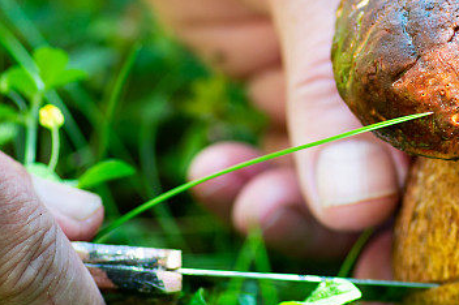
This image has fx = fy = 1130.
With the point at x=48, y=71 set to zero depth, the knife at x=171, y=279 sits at -0.028 meters.
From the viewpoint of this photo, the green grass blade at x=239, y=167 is 0.183 meters away.
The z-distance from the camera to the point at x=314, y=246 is 0.247 meters.
